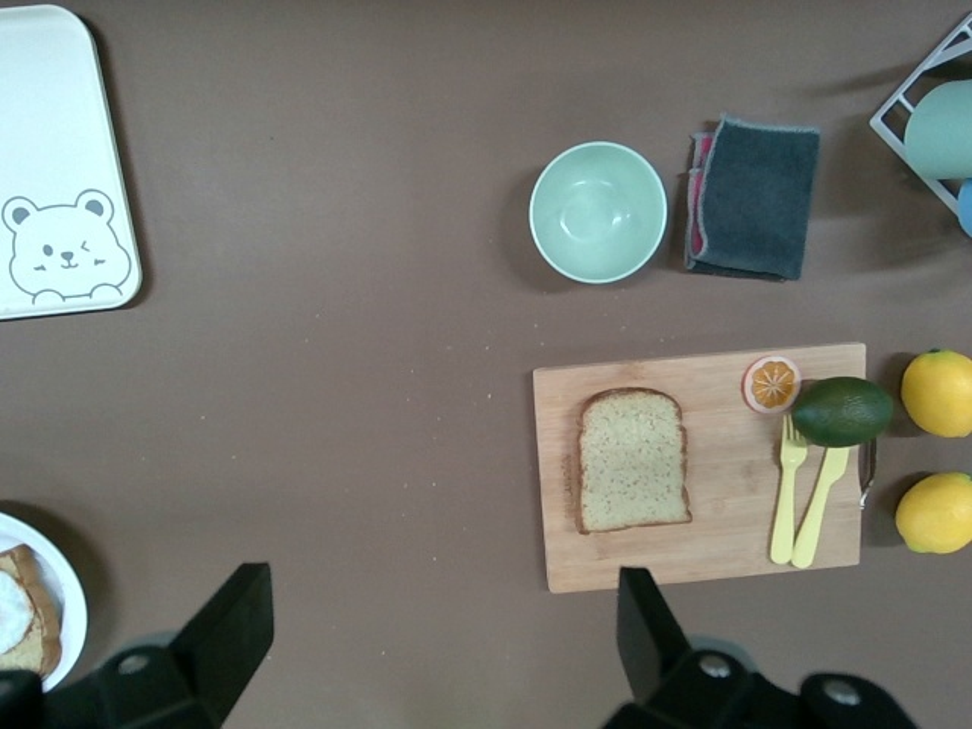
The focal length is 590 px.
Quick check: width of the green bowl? Approximately 12.0 centimeters.
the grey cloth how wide Something like 11.7 centimeters.
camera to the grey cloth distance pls Roughly 54.5 centimeters from the viewpoint.
